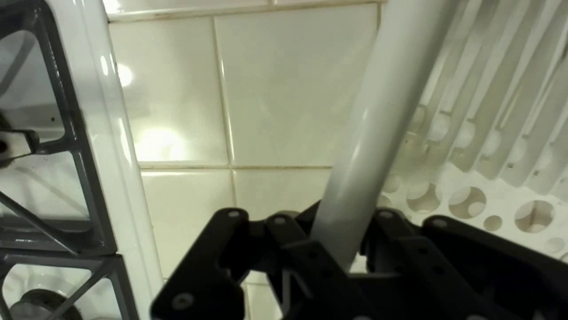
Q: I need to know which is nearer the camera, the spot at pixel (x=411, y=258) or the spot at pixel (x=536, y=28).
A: spot at pixel (x=411, y=258)
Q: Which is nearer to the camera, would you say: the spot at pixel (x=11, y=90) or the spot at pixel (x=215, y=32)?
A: spot at pixel (x=215, y=32)
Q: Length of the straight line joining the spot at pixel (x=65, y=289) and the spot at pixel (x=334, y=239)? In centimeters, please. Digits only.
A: 39.9
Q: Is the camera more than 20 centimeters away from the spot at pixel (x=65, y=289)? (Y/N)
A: Y.
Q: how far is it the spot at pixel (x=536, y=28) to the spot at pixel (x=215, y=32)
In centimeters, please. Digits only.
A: 20.1
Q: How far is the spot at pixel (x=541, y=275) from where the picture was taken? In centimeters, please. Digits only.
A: 9.4
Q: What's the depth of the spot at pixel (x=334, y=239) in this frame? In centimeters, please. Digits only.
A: 10.4
